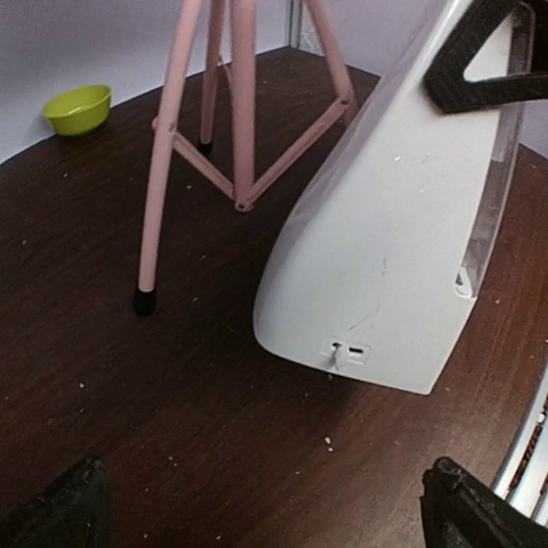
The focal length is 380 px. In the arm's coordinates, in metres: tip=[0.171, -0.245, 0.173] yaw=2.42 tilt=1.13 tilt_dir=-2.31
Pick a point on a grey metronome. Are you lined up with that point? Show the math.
Grey metronome: at (392, 252)
Spot straight below the gripper: (259, 529)
Offset right in the picture ≈ 0.054 m
Offset up in the picture ≈ 0.096 m
Picture right, in the arm's axes = (cos(yaw), sin(yaw)) = (cos(2.42), sin(2.42)) = (-0.751, 0.661)
Picture up, in the arm's axes = (-sin(yaw), cos(yaw)) = (-0.661, -0.751)
Move = offset right * picture right + offset up * picture up = 0.054 * (-0.751, 0.661) + 0.096 * (-0.661, -0.751) = (-0.104, -0.036) m
New position = tip + move = (0.171, -0.245) + (-0.104, -0.036) = (0.067, -0.281) m
Length of the move = sqrt((-0.104)^2 + (-0.036)^2) = 0.110 m
Lined up (within 0.02 m)? 0.110 >= 0.02, so no
